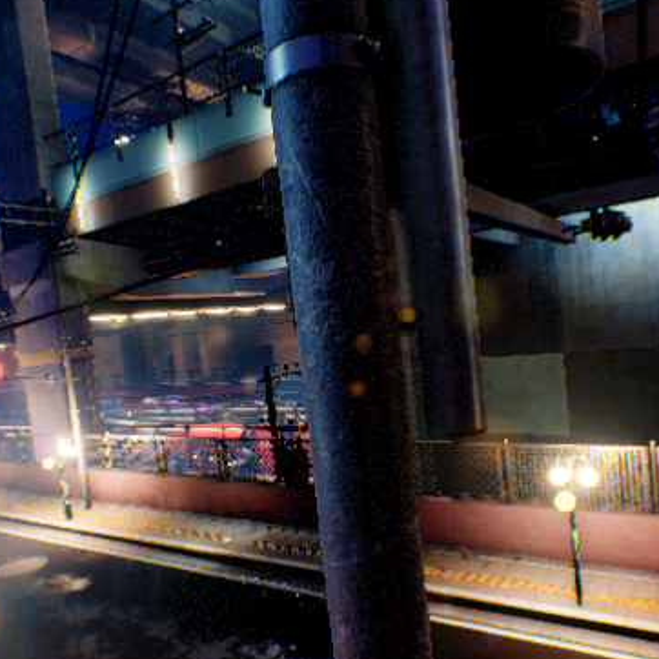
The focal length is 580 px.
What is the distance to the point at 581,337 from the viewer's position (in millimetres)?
21130

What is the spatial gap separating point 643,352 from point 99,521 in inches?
719

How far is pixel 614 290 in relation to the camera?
808 inches

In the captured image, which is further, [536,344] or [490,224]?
[536,344]

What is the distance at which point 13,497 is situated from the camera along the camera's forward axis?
20.1 meters

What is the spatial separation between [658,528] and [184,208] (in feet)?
52.1

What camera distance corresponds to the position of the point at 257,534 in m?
14.0

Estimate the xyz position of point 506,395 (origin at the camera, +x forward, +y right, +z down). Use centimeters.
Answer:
(2259, 671, 262)

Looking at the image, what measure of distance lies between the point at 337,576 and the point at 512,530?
1150 cm

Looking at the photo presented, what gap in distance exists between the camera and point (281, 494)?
1447cm

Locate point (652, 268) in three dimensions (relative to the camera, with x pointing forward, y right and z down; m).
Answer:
(19.92, 10.52, -1.92)

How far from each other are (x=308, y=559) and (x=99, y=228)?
1467 centimetres

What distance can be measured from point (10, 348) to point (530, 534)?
55773mm

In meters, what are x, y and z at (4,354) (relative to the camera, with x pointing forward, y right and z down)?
(55.33, -31.99, 2.51)

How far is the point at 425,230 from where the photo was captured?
119cm

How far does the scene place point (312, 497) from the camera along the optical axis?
45.8ft

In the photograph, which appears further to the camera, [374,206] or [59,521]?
[59,521]

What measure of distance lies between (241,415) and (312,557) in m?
31.9

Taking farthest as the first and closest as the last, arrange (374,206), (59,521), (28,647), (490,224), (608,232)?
1. (59,521)
2. (28,647)
3. (608,232)
4. (490,224)
5. (374,206)

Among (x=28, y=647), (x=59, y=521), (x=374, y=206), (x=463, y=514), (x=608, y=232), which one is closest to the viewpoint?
(x=374, y=206)

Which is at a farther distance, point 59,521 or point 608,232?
point 59,521

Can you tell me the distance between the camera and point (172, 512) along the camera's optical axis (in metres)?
16.4

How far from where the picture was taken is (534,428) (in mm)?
22138
